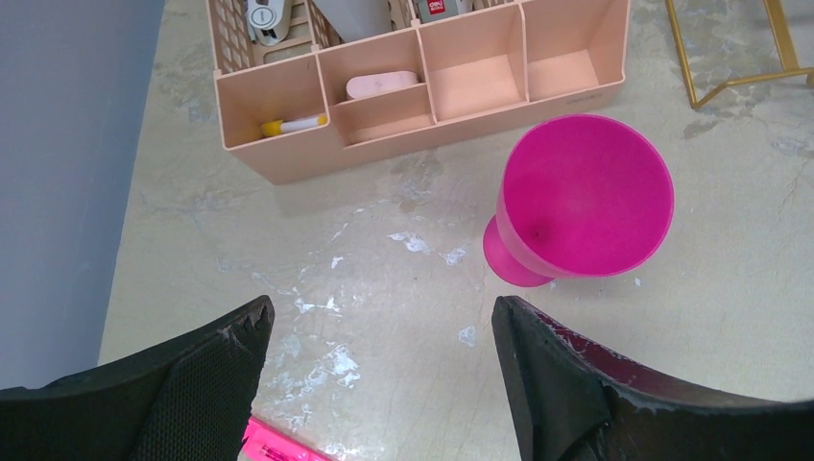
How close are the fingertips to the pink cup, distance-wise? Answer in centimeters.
18.1 centimetres
